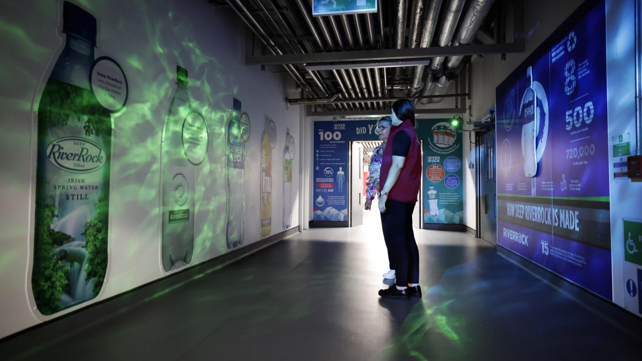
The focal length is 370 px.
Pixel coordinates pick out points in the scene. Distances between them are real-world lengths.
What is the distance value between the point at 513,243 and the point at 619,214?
2.14 meters

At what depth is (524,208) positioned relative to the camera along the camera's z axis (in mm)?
3945

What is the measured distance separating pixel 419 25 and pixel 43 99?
3.59m

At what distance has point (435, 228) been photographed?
827cm

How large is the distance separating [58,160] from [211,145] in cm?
187

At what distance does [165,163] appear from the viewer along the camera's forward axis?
119 inches

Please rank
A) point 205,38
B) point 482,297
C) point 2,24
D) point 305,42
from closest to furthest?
point 2,24, point 482,297, point 205,38, point 305,42

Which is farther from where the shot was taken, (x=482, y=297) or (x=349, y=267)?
(x=349, y=267)

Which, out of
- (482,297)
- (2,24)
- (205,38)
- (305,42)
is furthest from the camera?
(305,42)

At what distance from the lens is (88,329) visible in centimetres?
210

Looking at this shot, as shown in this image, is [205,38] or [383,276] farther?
[205,38]

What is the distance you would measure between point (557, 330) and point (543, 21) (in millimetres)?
2863

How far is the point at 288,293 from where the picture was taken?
2864 mm

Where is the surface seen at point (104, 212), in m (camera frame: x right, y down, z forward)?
(-1.39, 0.21, 2.35)

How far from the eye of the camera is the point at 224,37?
4219 millimetres

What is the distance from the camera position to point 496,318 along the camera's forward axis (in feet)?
7.52

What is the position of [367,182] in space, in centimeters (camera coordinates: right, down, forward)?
(54, 2, 428)

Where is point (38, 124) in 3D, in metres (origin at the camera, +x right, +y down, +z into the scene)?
(-1.47, -0.29, 1.90)

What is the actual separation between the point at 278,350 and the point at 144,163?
176 cm

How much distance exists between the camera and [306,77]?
6.39m

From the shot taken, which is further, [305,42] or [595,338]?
[305,42]

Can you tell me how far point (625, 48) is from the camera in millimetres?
2207

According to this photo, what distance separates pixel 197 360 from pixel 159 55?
2.37 m
